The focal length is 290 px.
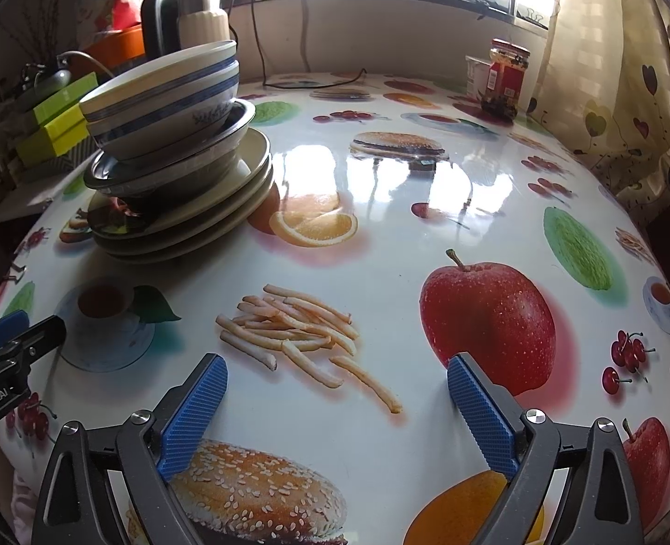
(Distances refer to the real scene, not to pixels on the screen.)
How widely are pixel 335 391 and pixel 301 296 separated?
0.167ft

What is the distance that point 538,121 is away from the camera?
0.430 metres

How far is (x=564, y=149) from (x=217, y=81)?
0.462 metres

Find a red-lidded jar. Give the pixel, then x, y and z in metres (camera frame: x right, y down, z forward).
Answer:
(505, 77), at (0.260, -0.299, 0.301)

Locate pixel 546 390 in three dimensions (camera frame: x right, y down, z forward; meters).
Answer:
(0.104, 0.057, 0.102)

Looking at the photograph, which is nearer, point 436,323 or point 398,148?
point 436,323

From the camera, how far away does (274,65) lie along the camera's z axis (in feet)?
1.737

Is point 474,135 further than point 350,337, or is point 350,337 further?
point 474,135

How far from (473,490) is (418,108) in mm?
417

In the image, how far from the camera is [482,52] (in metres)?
0.436

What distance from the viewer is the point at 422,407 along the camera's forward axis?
10.4 centimetres

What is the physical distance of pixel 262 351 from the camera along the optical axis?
0.399 ft

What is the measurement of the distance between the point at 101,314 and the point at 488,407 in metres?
0.202

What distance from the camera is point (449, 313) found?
13.3 cm

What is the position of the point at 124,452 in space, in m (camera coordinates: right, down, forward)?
(-0.054, 0.046, 0.047)

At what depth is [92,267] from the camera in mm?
156

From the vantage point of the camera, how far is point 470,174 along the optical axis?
221mm

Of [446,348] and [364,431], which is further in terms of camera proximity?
[446,348]
